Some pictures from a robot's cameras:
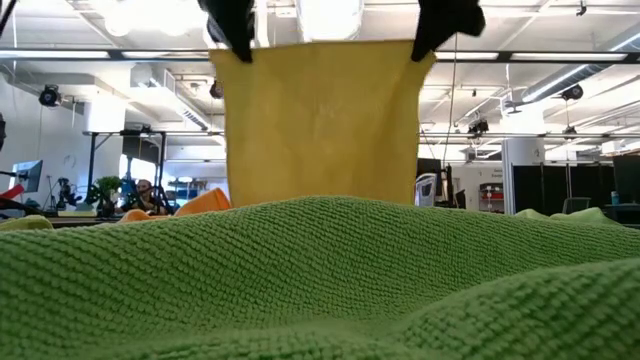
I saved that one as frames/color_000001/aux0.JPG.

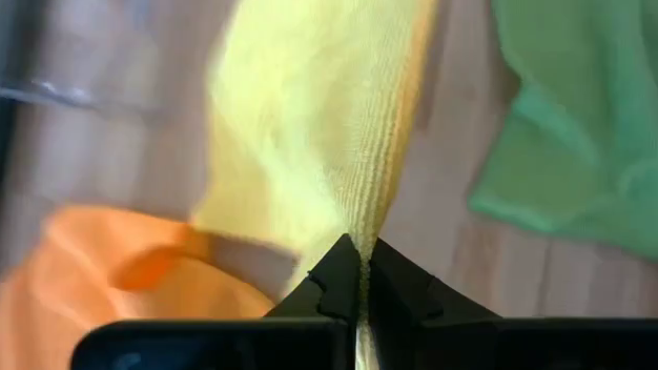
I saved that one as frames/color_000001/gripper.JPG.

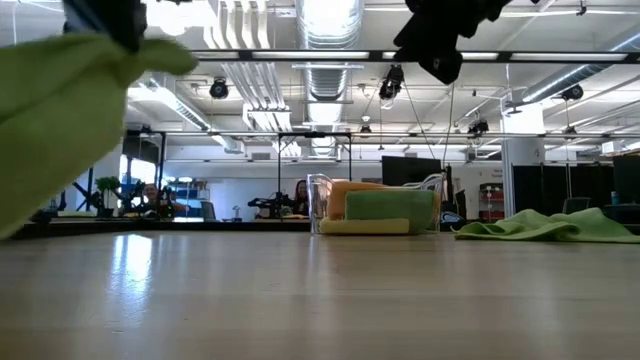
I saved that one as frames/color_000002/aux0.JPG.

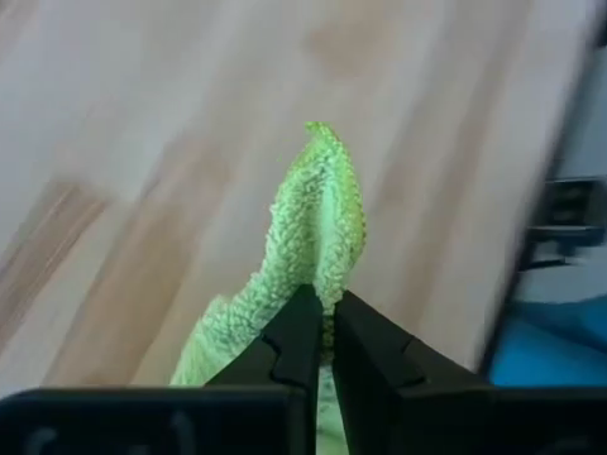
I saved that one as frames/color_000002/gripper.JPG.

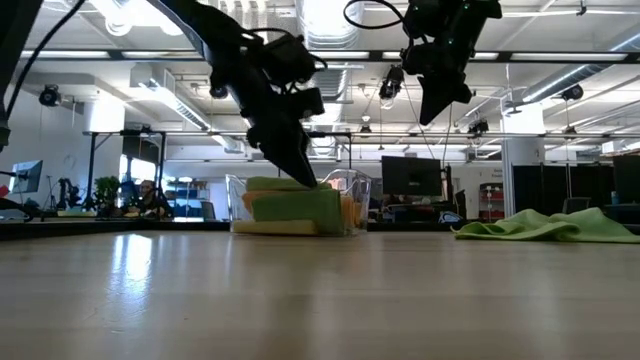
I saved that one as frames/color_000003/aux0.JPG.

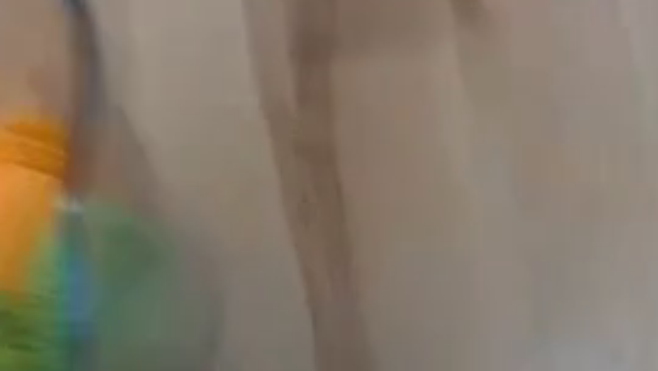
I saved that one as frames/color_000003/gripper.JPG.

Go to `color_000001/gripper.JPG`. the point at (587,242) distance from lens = 31.8 centimeters.
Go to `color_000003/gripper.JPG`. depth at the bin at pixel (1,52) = 22.8 centimeters.
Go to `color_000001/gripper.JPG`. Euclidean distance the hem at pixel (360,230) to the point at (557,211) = 30.1 centimeters.
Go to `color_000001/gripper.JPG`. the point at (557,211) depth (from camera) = 31.6 centimeters.
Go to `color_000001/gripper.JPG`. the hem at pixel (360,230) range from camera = 9.6 centimeters.
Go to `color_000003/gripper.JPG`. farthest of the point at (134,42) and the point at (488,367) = The point at (134,42).
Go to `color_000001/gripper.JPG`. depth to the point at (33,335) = 32.6 centimeters.
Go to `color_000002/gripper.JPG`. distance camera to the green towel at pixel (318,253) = 11.0 centimeters.
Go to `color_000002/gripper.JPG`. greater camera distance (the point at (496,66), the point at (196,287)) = The point at (496,66).
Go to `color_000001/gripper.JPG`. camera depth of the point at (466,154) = 32.5 centimeters.
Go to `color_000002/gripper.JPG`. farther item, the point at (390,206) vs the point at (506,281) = The point at (506,281).
